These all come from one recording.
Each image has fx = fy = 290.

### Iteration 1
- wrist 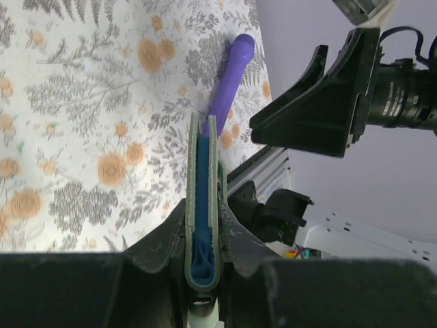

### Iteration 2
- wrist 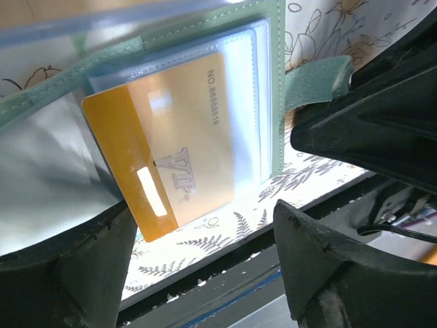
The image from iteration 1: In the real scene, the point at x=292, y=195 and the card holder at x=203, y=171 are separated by 0.413 m, point to point.
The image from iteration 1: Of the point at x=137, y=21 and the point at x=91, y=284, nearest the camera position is the point at x=91, y=284.
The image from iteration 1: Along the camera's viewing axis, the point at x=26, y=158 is 0.285 m out.
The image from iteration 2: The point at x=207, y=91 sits 0.117 m from the camera.
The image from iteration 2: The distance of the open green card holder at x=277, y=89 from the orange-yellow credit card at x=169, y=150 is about 0.059 m.
